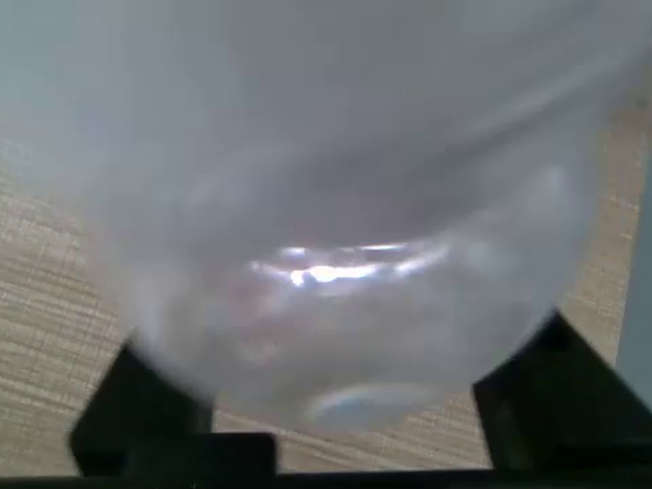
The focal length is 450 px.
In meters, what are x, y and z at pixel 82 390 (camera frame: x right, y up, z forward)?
(-0.099, -0.059, 0.171)

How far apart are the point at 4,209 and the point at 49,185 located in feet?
0.069

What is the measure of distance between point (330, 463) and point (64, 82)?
0.202 m

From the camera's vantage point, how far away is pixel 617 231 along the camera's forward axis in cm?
24.5

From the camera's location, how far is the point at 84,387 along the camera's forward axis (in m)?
0.171

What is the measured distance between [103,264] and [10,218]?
0.151 ft

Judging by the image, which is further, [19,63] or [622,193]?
[622,193]

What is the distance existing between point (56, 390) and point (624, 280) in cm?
27.5

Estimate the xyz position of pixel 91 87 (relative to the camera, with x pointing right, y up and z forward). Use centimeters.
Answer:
(-10.3, 6.9, 18.6)

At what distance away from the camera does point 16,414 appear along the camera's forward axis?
0.164 metres

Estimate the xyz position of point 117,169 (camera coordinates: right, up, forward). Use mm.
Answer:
(-92, 33, 187)

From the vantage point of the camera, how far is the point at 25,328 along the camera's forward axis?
0.171 meters

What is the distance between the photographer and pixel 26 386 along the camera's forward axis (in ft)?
0.547

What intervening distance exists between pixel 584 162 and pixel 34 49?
0.270 meters

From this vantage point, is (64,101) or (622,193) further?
(622,193)

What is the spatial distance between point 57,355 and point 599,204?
271mm

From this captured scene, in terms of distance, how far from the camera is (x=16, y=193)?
0.181 m

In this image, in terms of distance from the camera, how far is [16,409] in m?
0.165

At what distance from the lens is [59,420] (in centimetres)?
16.7

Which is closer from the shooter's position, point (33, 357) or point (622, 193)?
point (33, 357)

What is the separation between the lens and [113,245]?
0.183 meters
